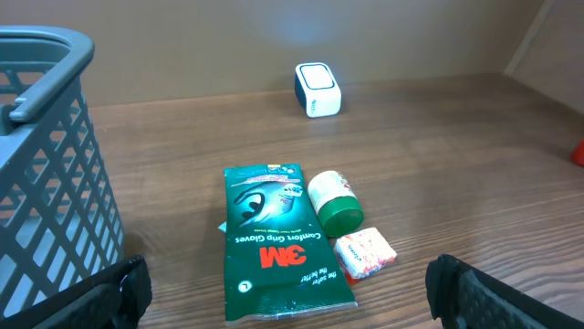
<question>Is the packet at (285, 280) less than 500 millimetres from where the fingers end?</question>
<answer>Yes.</answer>
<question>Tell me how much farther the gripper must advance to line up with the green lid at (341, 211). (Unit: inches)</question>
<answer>10.8 inches.</answer>
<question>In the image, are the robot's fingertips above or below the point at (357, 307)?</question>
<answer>Above.</answer>
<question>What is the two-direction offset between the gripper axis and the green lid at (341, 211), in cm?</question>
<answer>Right by 6.8 centimetres and down by 16.9 centimetres.</answer>
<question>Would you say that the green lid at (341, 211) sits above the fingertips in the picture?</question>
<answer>Yes.</answer>
